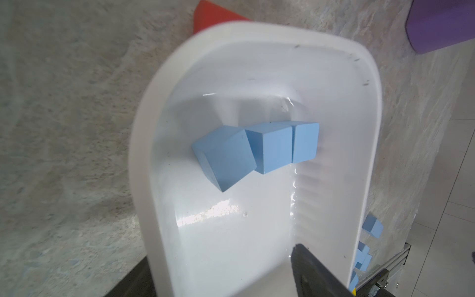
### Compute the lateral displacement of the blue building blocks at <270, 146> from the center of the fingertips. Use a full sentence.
The left-right offset of the blue building blocks at <270, 146> with respect to the end effector is 2.6 cm to the right.

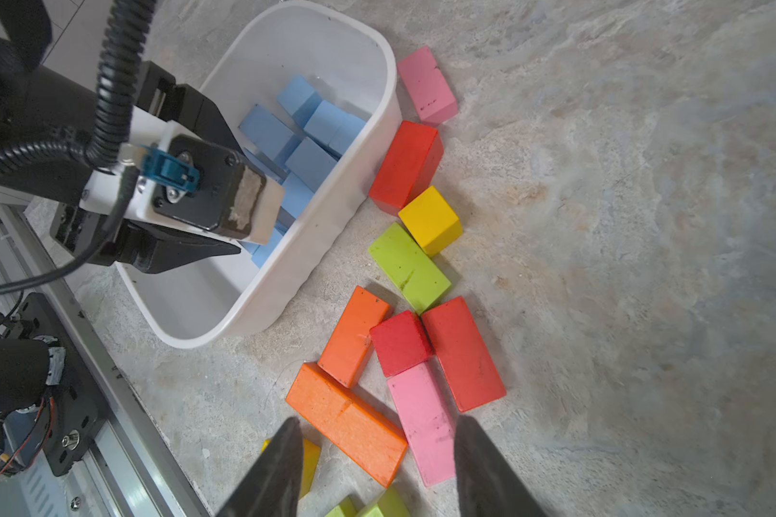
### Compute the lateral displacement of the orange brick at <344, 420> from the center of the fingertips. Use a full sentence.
The left-right offset of the orange brick at <344, 420> with respect to the end effector is 2.4 cm to the left.

